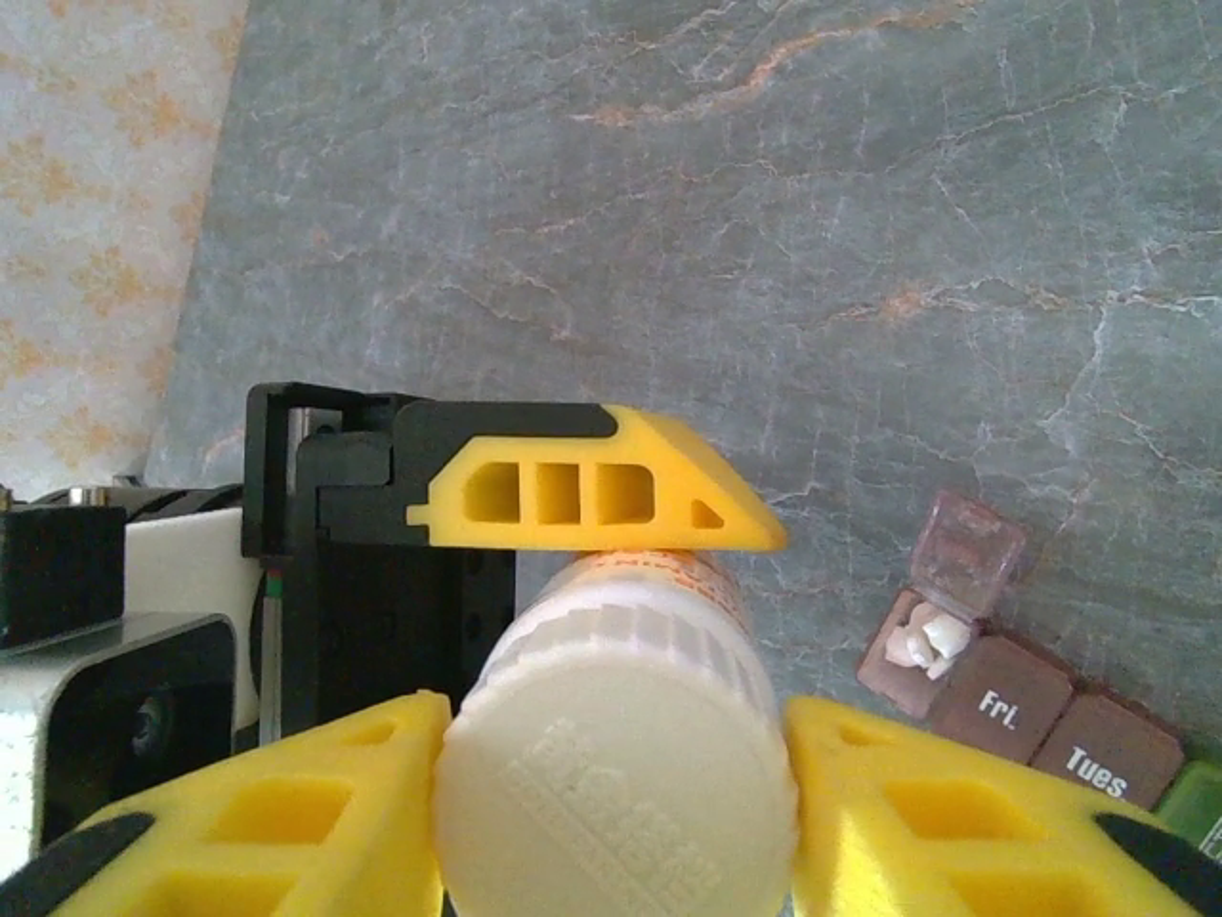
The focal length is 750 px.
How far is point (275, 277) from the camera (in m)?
0.52
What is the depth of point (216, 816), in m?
0.07
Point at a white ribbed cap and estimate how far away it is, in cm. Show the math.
Pixel: (613, 768)
Edge pixels: (440, 760), (785, 760)
Apparent size = 785 − 440 = 345 px
Physical size ≈ 3.8 cm
Distance = focal length × physical size ÷ apparent size = 750 × 3.8 ÷ 345 = 8.3 cm
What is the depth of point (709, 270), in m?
0.31
